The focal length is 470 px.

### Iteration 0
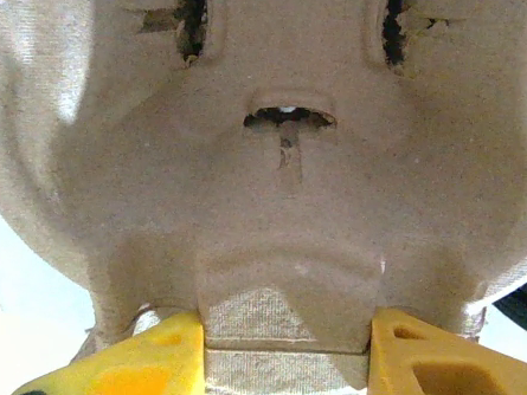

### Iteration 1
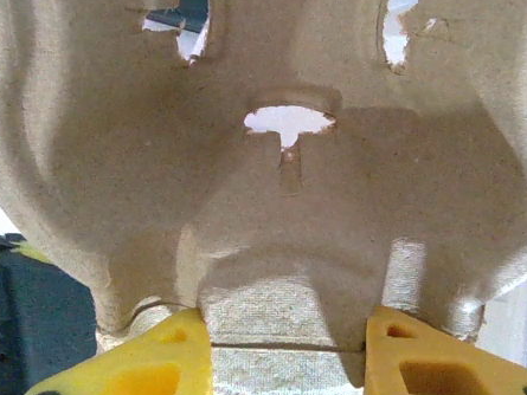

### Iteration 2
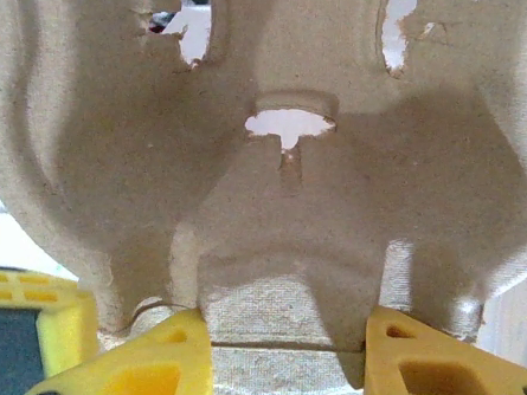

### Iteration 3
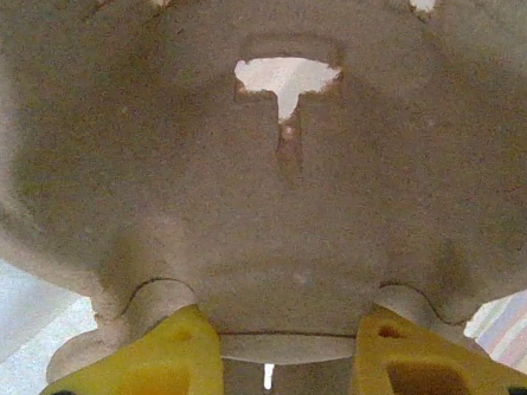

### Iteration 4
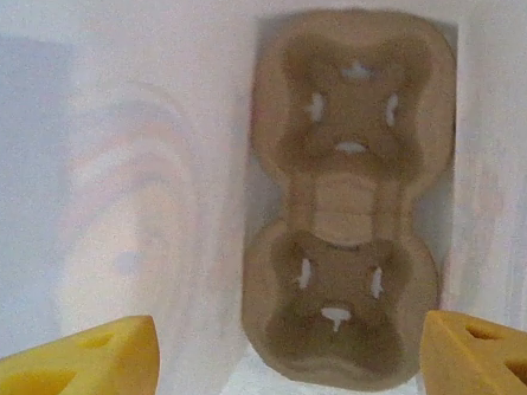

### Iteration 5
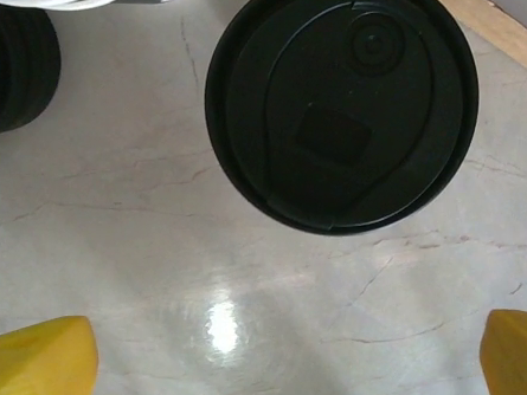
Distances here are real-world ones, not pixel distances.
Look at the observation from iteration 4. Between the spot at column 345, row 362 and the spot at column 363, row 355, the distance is 0.01 m.
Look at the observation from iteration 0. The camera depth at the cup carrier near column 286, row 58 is 0.11 m.
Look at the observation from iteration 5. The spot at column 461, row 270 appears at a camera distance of 0.28 m.
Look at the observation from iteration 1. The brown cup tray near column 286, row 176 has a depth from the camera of 0.10 m.
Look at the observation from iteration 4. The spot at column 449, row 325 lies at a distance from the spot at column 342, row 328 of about 0.23 m.
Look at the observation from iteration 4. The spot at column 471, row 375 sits 0.07 m from the camera.
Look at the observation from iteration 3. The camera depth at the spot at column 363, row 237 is 0.09 m.
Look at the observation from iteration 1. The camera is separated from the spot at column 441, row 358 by 0.07 m.
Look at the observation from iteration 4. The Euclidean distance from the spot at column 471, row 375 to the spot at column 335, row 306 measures 0.24 m.
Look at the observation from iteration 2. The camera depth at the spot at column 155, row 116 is 0.10 m.
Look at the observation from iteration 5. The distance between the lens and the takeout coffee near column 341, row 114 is 0.14 m.
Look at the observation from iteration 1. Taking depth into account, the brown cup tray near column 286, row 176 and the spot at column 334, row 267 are 0.02 m apart.
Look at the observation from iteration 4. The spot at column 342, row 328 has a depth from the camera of 0.30 m.
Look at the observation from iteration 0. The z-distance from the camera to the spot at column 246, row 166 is 0.10 m.
